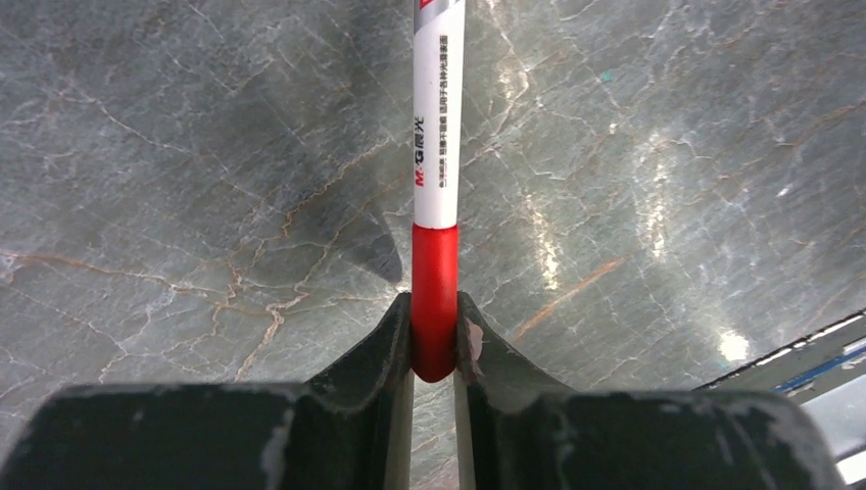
**Question:** what depth is the marker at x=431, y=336 at
I need it in millimetres. Return JSON.
**Answer:** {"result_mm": 117}

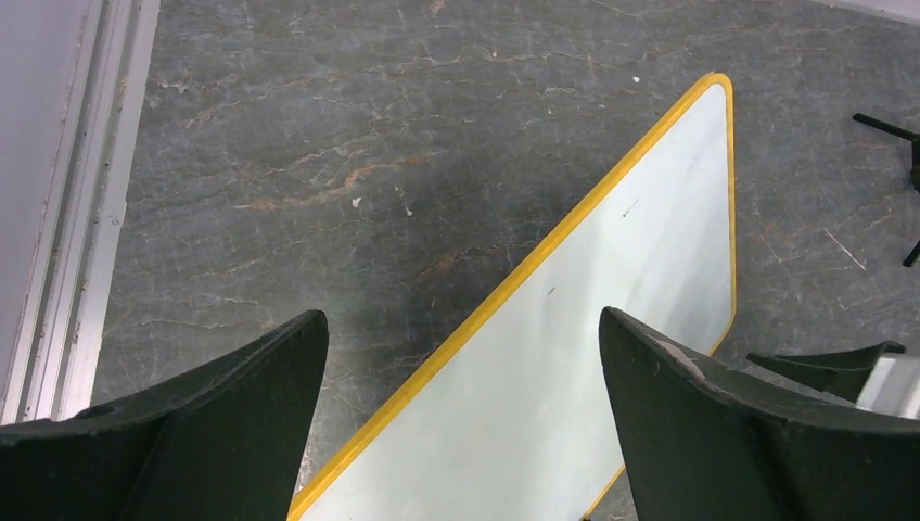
**Question:** what depth is the whiteboard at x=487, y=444 at
I need it in millimetres. Return JSON.
**Answer:** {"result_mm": 260}

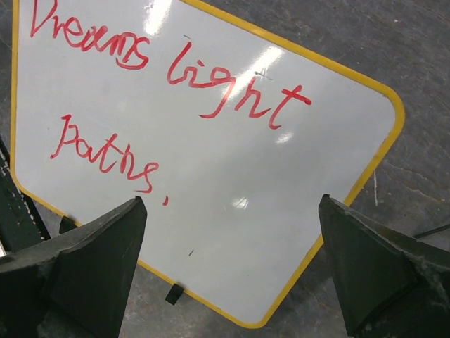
**Question:** what depth is the whiteboard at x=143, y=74 at
I need it in millimetres. Return JSON.
**Answer:** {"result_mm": 263}

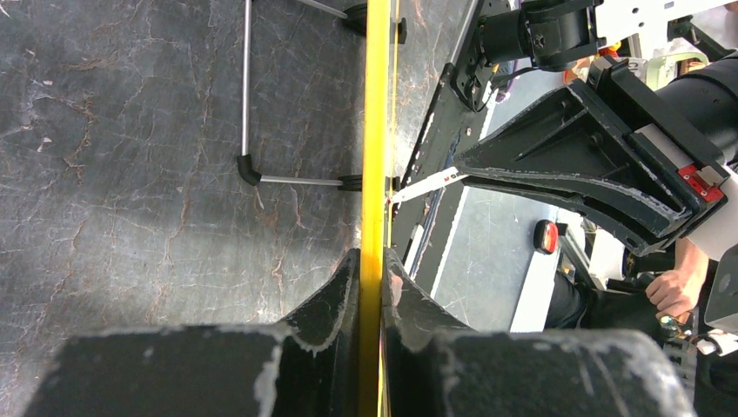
**Question:** what depth is the white marker at
I need it in millimetres. Return JSON.
**Answer:** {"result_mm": 248}

